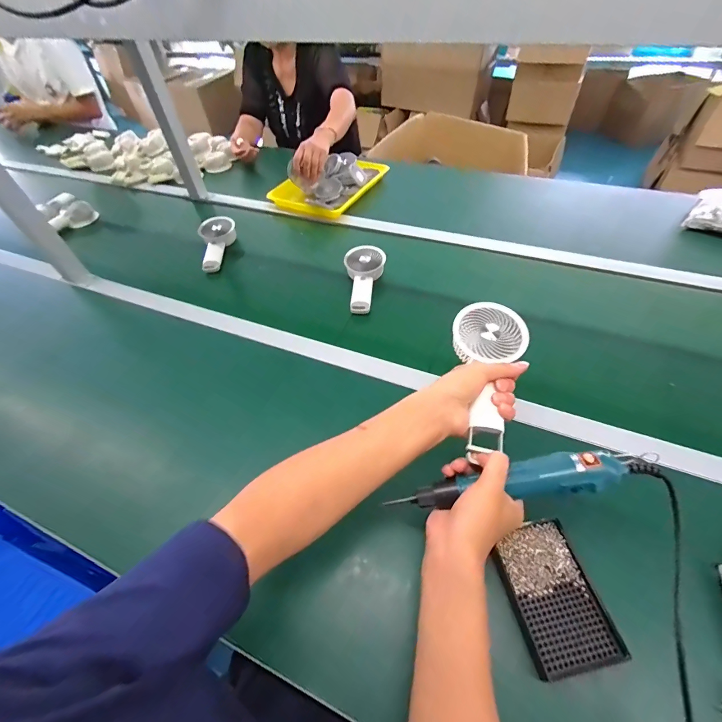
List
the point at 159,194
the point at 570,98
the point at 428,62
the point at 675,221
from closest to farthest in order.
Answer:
the point at 675,221 → the point at 159,194 → the point at 570,98 → the point at 428,62

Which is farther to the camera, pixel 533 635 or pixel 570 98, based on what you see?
pixel 570 98

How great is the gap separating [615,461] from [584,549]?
135 millimetres

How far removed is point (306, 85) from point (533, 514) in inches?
57.00

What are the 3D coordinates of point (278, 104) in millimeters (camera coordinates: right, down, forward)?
(-308, -962, 1289)

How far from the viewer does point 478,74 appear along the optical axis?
2.031 m

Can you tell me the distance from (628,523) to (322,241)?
1178mm

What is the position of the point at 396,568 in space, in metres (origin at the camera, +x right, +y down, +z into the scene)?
(0.044, 0.253, 0.420)

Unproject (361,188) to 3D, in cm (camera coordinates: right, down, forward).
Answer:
(0.2, -48.5, 96.8)

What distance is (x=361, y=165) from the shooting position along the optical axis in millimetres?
1044

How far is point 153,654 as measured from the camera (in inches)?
8.51

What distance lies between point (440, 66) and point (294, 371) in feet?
7.970

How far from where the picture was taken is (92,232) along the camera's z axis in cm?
103.9

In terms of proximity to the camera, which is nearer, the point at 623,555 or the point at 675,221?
the point at 623,555

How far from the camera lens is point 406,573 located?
1.363 feet

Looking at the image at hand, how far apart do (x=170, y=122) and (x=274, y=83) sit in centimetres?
50.6

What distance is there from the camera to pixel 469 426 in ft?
1.275

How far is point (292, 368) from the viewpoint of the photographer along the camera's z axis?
929 millimetres

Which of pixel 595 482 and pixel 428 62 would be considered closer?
pixel 595 482

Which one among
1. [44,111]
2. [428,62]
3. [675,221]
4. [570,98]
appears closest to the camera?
[675,221]

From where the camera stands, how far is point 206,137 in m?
1.189

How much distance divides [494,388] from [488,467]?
0.310ft

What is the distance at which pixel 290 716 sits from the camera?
1.116 feet
